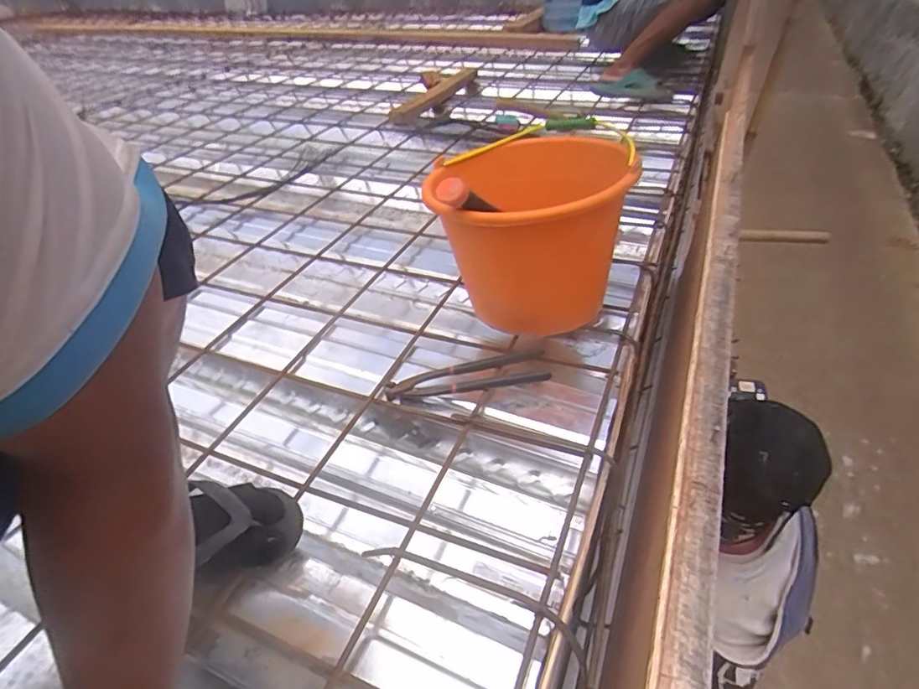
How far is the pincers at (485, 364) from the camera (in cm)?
71.9
